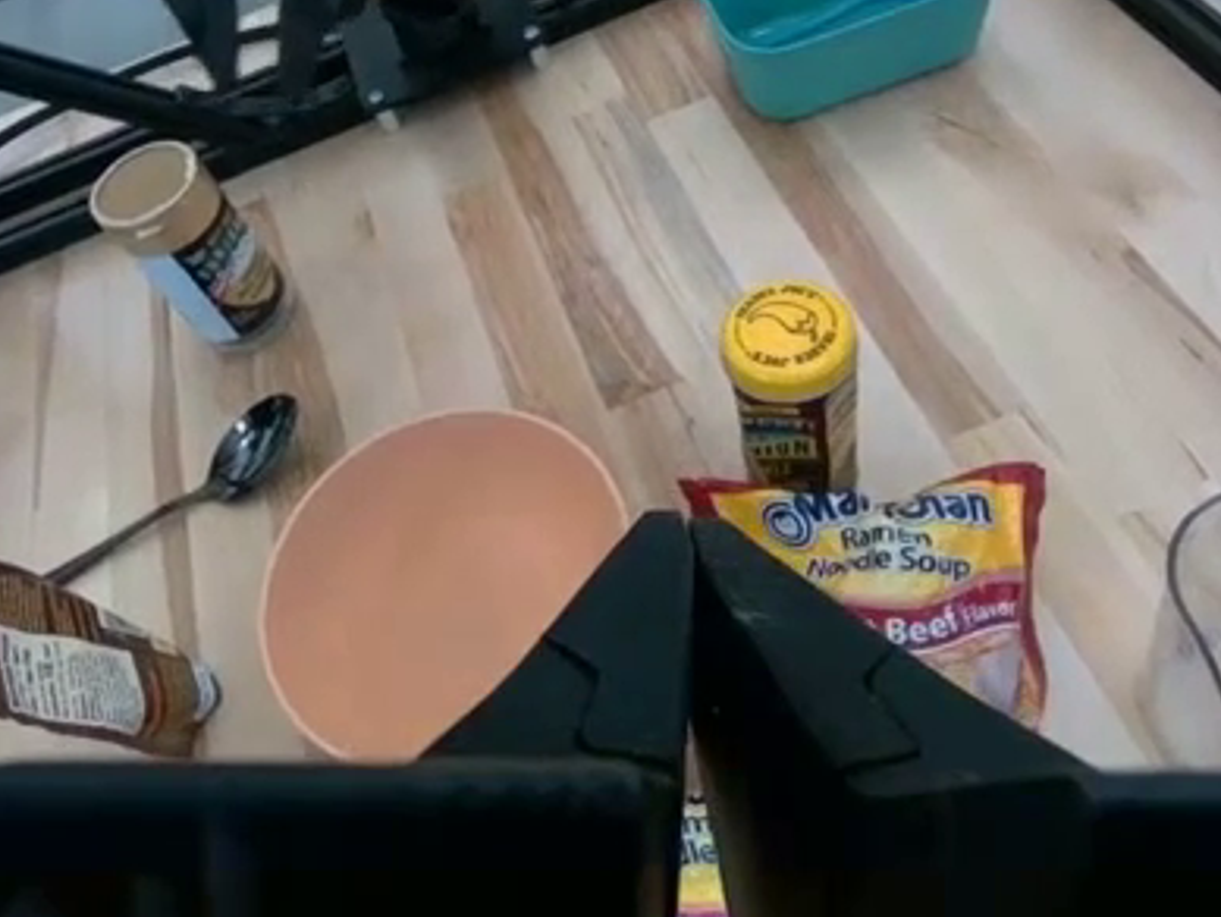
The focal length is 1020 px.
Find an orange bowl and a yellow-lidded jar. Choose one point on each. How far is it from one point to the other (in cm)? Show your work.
Orange bowl: pixel (450, 535), depth: about 45.4 cm
Yellow-lidded jar: pixel (792, 331), depth: about 37.3 cm
Difference in the image plane: about 16.1 cm
Depth difference = 45.4 - 37.3 = 8.1 cm
Total distance = sqrt(difference in the image plane^2 + depth difference^2) = sqrt(16.1^2 + 8.1^2) = 18.0 cm
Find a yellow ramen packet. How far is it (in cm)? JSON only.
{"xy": [924, 557], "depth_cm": 36.3}
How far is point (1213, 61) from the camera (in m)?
0.528
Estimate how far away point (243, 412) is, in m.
0.556
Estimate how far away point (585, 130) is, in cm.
62.1
